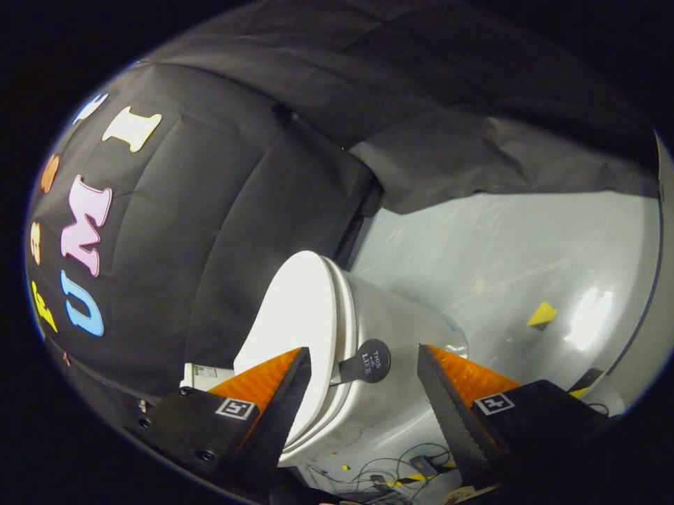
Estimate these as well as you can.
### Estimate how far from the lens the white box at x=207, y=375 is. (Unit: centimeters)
Approximately 45.6 cm.

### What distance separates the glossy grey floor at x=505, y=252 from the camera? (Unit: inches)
Close to 17.9 in.

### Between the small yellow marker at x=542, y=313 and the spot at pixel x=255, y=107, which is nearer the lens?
That would be the small yellow marker at x=542, y=313.

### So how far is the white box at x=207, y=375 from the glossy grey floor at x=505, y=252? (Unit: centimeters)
Somewhere around 85.1 cm.

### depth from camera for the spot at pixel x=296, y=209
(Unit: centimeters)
80.3 cm or so.

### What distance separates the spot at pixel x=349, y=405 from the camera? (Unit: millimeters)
It's about 188 mm away.

